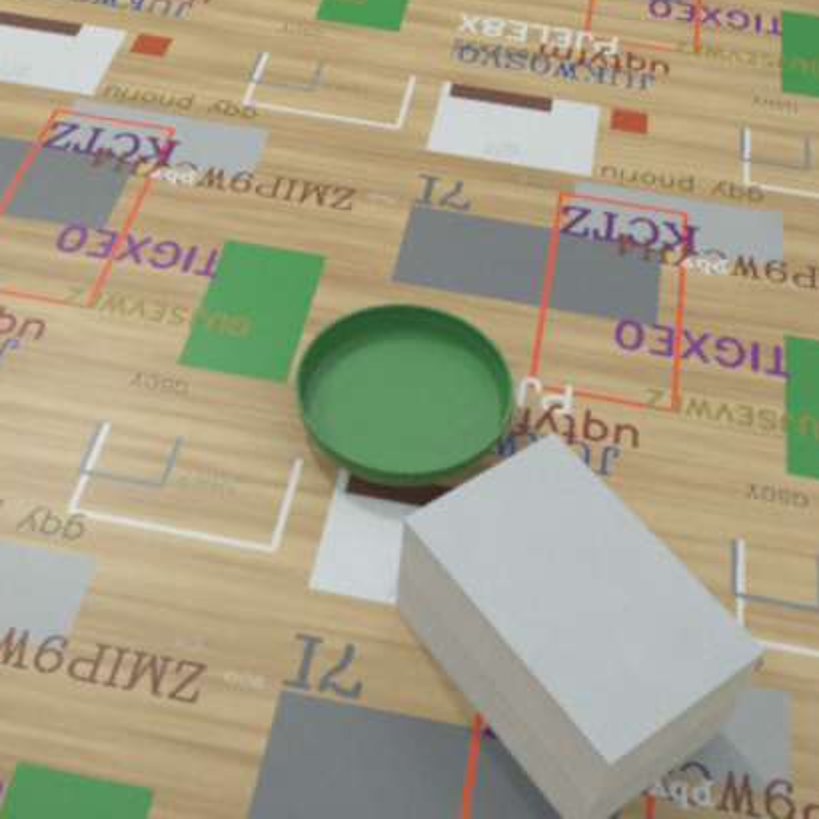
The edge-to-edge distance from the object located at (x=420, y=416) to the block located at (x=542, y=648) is 22 millimetres.
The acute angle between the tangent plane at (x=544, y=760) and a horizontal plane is 90°.
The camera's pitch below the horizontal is 51°.
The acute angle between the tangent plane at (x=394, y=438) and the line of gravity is 90°.
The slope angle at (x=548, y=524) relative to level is 0°.
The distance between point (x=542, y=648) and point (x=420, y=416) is 109 millimetres.
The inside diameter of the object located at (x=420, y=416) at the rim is 64 millimetres.
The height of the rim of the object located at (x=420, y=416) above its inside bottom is 9 millimetres.
